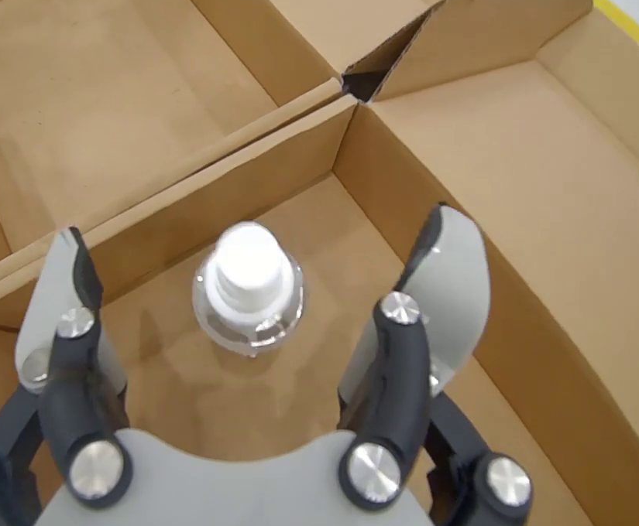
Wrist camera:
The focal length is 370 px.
farther item, point <608, 160> vs point <1, 371> = Point <608, 160>
range to point <462, 97> = 21.9 cm
depth of point <488, 12> = 19.2 cm
range to point <200, 364> = 20.3 cm
point <603, 483> vs point <159, 58> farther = Point <159, 58>
